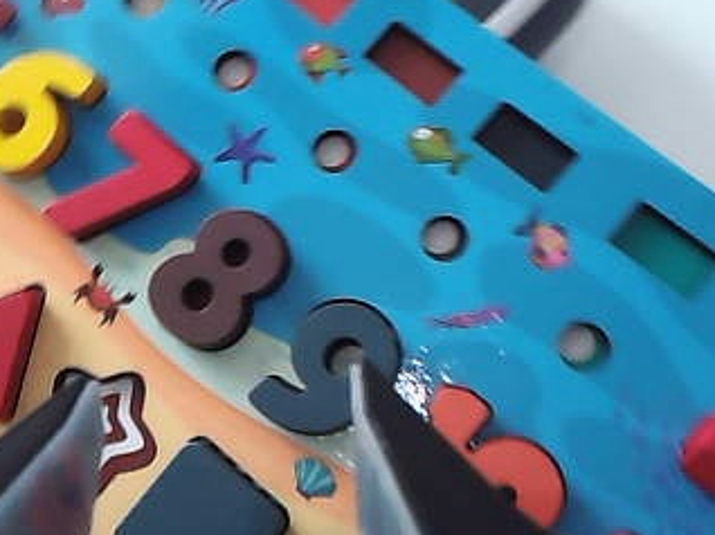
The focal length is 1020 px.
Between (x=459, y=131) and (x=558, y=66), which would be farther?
(x=558, y=66)

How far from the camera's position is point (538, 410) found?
26.1cm

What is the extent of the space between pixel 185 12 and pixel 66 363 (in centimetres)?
10.4

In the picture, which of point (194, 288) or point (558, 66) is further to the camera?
point (558, 66)

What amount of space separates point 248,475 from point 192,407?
0.89 inches

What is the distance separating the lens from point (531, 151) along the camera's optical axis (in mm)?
273

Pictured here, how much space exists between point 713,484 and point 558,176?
83 mm

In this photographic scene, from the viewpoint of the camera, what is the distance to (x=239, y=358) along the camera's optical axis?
10.54 inches

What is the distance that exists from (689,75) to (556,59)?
4.9cm

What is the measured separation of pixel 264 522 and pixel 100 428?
0.134m

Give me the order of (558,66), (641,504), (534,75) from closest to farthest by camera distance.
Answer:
(641,504) → (534,75) → (558,66)

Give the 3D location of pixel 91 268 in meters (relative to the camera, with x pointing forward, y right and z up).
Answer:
(0.275, -0.073, 0.000)

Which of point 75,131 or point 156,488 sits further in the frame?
point 75,131

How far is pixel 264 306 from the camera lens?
10.60 inches

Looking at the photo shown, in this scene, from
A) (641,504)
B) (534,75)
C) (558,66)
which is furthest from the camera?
(558,66)

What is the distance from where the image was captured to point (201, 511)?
0.256 m

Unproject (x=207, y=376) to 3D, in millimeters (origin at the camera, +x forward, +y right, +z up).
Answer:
(268, -39, -29)

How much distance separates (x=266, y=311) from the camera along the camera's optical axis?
0.269 metres

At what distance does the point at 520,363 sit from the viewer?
26.3 centimetres

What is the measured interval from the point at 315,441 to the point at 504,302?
6.0 cm

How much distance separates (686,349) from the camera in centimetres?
26.2

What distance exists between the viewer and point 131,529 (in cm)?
25.7

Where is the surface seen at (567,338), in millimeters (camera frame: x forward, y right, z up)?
(267, 53, -18)
